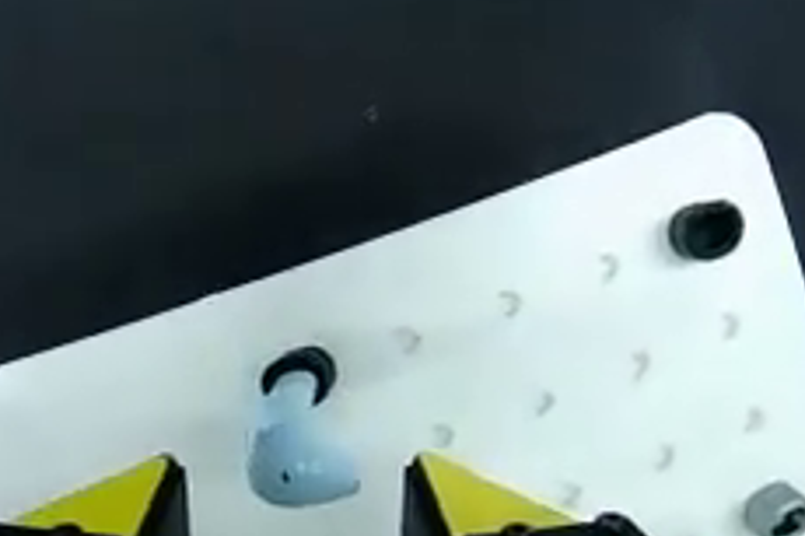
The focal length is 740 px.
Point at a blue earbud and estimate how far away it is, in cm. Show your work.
Location: (295, 446)
Edge pixels: (246, 469), (328, 429)
Apparent size = sqrt((328 - 246)^2 + (469 - 429)^2) = 91 px
Actual size ≈ 1.4 cm
Depth = focal length * actual size / apparent size = 740 * 1.4 / 91 = 11.4 cm
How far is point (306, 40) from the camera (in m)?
0.152
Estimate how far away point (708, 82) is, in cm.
13.7
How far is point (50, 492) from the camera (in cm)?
14.8
